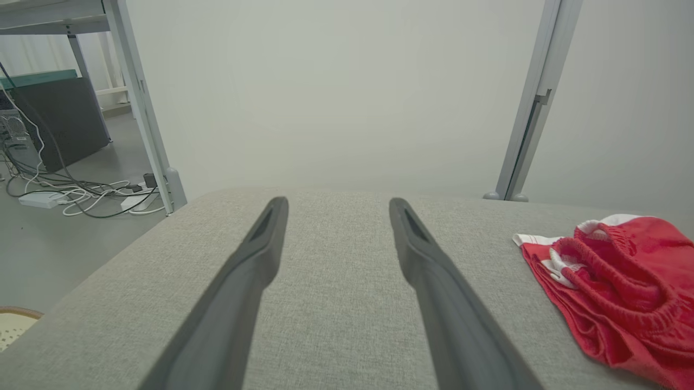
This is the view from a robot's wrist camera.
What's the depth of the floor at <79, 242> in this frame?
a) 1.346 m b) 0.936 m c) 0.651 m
b
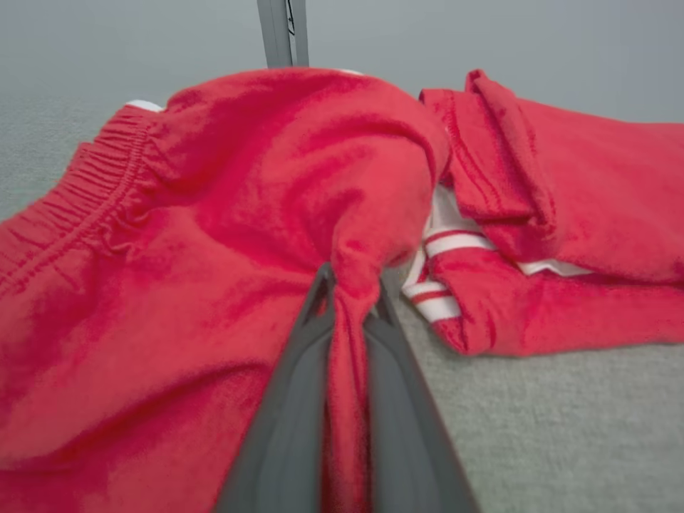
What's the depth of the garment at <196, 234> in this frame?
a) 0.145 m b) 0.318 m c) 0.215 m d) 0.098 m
a
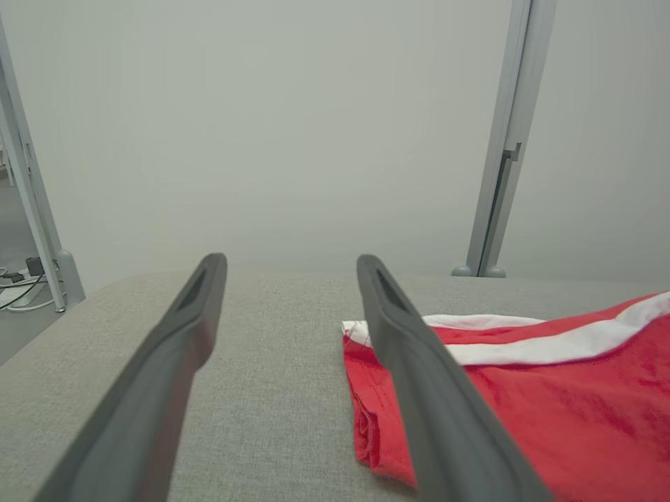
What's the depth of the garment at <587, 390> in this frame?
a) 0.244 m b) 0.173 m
a
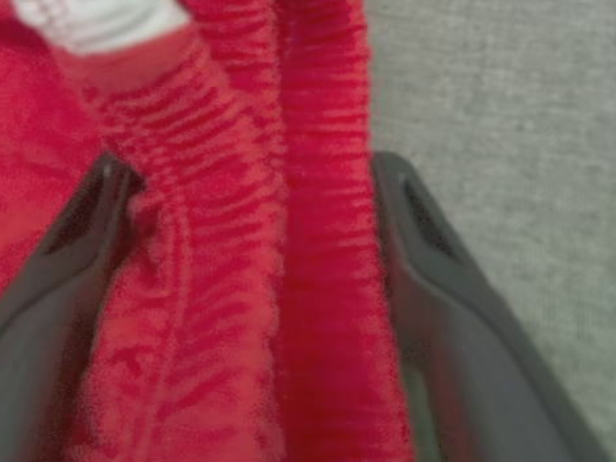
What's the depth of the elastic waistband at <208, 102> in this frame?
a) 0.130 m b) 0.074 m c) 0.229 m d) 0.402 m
b
